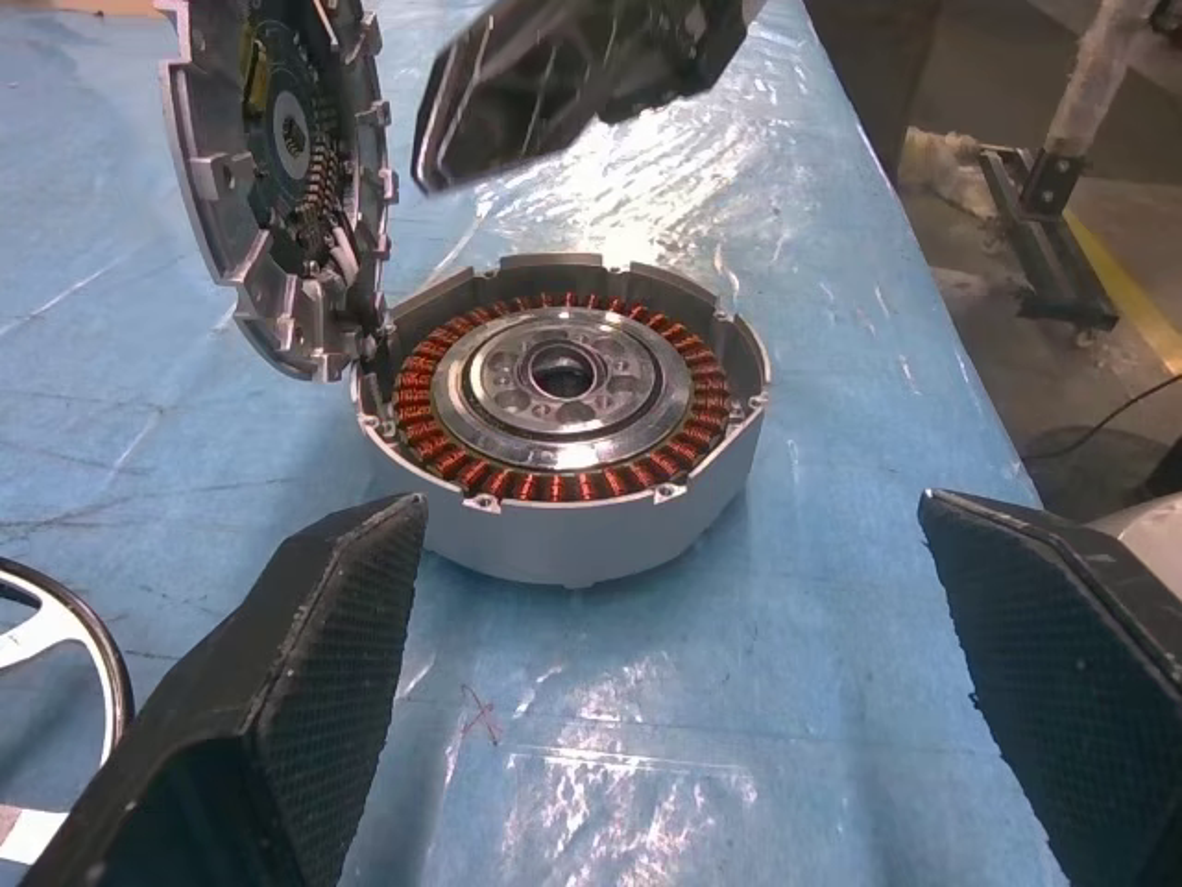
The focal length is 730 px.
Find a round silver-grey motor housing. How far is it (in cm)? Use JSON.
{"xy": [567, 392], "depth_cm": 16.8}
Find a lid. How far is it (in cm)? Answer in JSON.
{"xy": [277, 115], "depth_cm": 12.8}
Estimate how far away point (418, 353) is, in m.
0.171
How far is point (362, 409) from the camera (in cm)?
15.2
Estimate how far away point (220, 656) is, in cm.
6.5
